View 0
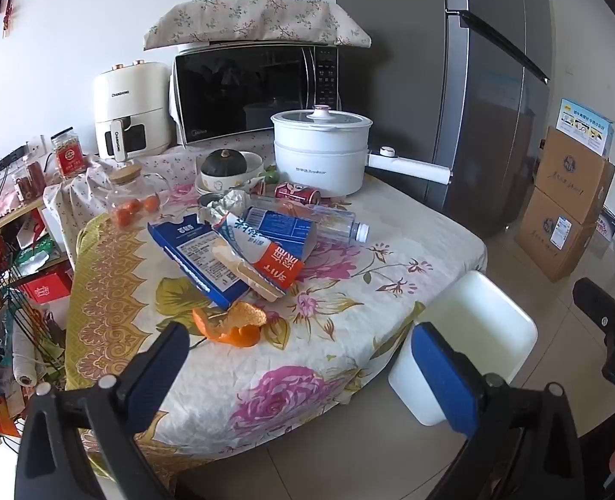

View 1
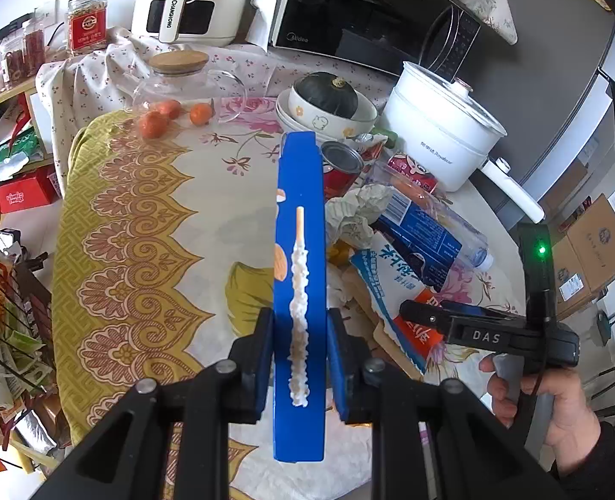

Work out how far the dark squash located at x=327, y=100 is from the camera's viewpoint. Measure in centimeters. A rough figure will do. 34 cm.
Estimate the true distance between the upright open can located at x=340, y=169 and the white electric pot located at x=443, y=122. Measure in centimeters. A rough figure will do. 23 cm.
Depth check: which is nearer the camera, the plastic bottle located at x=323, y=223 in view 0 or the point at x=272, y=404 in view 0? The point at x=272, y=404 in view 0.
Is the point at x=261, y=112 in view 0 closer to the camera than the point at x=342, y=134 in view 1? No.
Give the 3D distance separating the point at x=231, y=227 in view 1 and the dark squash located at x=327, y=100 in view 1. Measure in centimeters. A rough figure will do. 23 cm.
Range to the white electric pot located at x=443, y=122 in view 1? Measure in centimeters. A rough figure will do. 34 cm.
